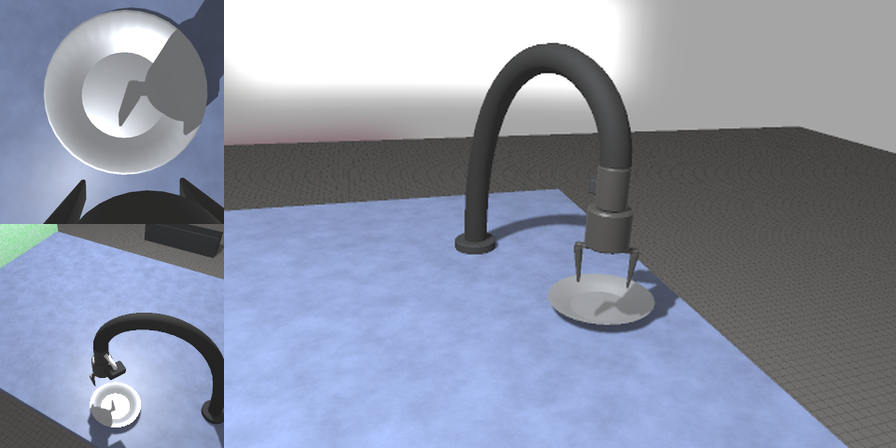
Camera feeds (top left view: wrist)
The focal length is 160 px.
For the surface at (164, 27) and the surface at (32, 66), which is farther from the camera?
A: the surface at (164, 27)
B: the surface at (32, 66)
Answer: B
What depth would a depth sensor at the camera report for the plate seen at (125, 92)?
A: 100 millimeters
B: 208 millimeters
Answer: B
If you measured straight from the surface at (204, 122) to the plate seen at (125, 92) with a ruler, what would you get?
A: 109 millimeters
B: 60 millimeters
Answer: A
